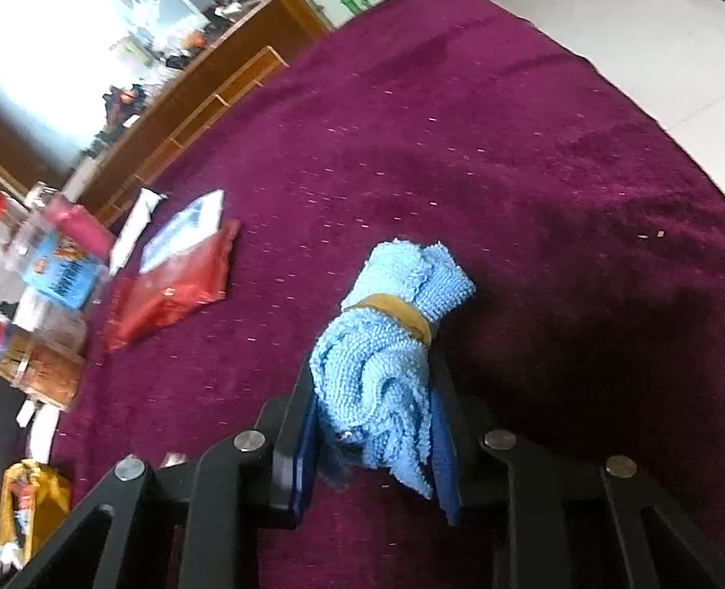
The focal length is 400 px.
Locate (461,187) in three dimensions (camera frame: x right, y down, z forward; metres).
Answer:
(0.050, -0.053, 0.192)

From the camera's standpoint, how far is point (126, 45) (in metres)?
0.96

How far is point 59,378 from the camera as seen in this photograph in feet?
1.26

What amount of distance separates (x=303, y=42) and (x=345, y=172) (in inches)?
35.73

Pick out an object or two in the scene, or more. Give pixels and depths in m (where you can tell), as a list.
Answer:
- rolled light-blue towel (387, 347): 0.103 m
- yellow packet (29, 498)

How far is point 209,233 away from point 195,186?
0.17 metres

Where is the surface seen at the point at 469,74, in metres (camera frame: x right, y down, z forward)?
(0.073, -0.149, 0.239)

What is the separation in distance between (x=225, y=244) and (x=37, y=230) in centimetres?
38.6

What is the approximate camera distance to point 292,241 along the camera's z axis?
27.0 cm

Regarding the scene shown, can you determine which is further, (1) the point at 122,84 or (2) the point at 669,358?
(1) the point at 122,84

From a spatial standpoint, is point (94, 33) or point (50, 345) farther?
point (94, 33)

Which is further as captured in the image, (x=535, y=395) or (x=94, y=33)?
(x=94, y=33)

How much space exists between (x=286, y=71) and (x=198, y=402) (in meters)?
0.44

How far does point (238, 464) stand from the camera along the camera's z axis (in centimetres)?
7.4

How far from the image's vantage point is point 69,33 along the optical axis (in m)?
0.87

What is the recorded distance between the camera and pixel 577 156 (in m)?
0.15

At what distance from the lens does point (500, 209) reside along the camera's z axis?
6.72 inches

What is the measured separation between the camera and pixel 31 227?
432mm
